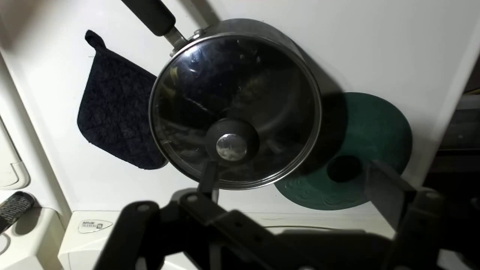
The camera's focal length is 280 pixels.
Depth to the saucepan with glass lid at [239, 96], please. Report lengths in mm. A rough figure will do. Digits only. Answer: 284
